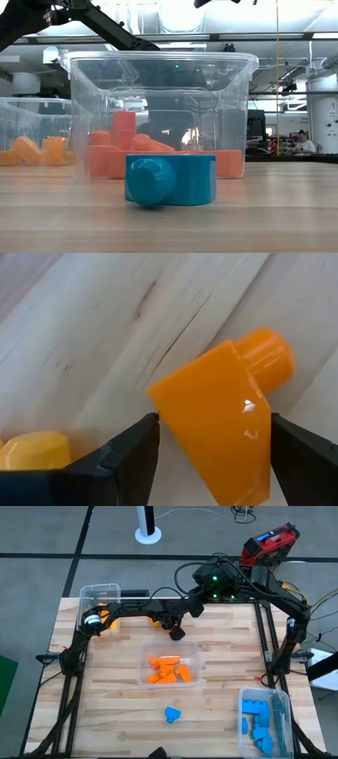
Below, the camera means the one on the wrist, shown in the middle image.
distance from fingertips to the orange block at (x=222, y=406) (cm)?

2.4 centimetres

